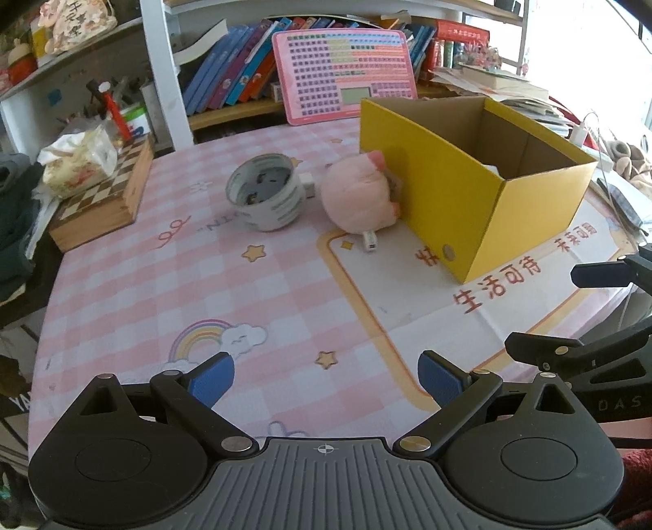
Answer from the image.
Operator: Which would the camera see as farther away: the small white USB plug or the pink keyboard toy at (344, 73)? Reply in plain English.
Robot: Probably the pink keyboard toy.
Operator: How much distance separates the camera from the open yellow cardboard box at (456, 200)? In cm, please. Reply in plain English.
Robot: Roughly 24.6 centimeters.
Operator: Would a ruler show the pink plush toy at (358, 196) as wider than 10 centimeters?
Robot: no
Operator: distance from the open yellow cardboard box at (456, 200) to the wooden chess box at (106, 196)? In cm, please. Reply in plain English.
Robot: Just about 44.1 centimeters.
